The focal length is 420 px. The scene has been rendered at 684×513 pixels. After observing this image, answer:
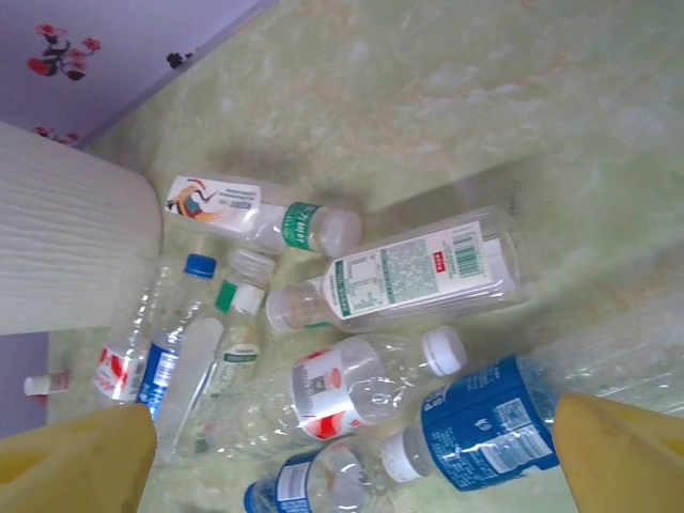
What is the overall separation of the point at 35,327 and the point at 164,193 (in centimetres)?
21.0

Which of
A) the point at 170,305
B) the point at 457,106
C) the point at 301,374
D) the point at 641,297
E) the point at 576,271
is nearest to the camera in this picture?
the point at 641,297

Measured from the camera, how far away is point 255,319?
1.346 feet

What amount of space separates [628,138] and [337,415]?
26.3 cm

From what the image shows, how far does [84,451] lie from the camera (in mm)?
71

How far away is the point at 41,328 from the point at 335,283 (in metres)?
0.346

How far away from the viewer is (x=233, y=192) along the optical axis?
14.92 inches

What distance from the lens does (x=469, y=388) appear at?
0.246 metres

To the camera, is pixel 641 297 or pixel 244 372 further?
pixel 244 372

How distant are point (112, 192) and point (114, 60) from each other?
0.212 m

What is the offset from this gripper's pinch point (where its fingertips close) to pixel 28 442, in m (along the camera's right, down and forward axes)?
(-0.058, -0.004, -0.020)

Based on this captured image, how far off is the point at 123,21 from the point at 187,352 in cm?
41.8

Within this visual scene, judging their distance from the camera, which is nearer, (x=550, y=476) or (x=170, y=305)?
(x=550, y=476)

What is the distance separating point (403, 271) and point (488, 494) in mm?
165

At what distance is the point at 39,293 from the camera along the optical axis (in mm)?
408

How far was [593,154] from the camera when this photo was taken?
0.272 metres

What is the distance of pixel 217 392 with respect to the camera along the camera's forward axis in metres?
0.375

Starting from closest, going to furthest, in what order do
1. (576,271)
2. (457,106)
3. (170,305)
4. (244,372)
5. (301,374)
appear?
(576,271) → (301,374) → (457,106) → (244,372) → (170,305)

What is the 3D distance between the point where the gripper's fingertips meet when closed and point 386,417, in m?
0.212

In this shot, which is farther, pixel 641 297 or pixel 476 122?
pixel 476 122

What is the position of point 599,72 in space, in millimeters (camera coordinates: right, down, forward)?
(170, -124, 276)

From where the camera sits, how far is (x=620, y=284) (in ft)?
0.836

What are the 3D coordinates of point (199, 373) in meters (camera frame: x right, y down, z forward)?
(-0.131, 0.105, 0.374)

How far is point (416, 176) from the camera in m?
0.341

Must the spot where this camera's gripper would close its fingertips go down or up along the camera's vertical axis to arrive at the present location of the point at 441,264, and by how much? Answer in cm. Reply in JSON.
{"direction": "up", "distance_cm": 3.2}

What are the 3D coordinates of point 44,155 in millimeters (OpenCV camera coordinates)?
(-322, -109, 441)

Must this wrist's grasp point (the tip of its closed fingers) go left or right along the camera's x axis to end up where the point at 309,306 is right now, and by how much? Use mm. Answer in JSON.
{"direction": "left", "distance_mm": 30}
